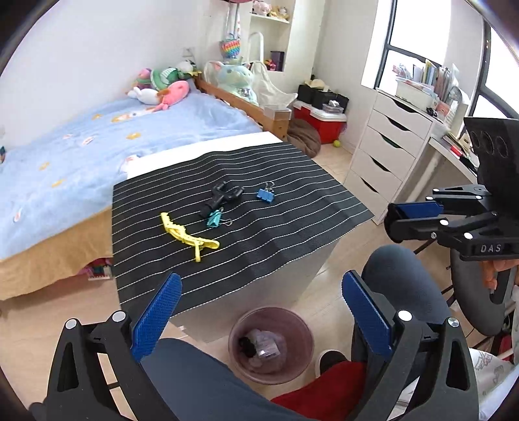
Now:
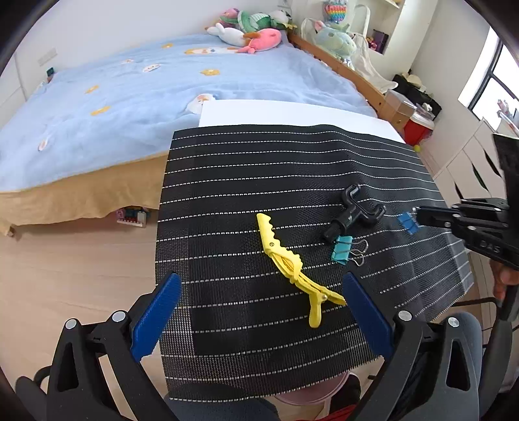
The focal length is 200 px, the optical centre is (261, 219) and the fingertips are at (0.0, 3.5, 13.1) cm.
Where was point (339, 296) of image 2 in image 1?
[210, 241]
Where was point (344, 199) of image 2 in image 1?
[213, 192]
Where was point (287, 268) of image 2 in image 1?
[178, 234]
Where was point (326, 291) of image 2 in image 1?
[201, 240]
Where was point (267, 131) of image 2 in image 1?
[170, 169]
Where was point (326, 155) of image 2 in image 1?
[206, 172]
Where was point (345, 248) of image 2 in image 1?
[215, 218]
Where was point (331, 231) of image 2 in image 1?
[203, 210]
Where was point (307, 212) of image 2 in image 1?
[193, 206]
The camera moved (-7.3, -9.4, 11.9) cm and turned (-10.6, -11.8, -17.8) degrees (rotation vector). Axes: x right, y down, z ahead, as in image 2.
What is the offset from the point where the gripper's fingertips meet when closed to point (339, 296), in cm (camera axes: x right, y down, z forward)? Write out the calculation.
Match in image 1: (210, 241)
Lens distortion: too large to triangulate
Depth ~ 14.3 cm
Right of the camera ~ 6.2 cm
Down from the camera ~ 6.1 cm
From the fingertips = (right, down, depth) - fingertips = (6.2, 6.1, 14.3) - (0.0, 3.5, 13.1) = (6.2, 2.6, 1.2) cm
Would closing now pinch that exact spot? no
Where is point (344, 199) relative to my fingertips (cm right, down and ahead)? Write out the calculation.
Match in image 1: (213, 192)
Lens distortion: too large to triangulate
Depth ~ 19.3 cm
Right of the camera ~ 8.5 cm
Down from the camera ~ -2.1 cm
From the fingertips = (right, down, depth) - fingertips = (8.5, -2.1, 19.3) - (0.0, 3.5, 13.1) = (8.5, -5.6, 6.2) cm
Would closing now pinch that exact spot? no
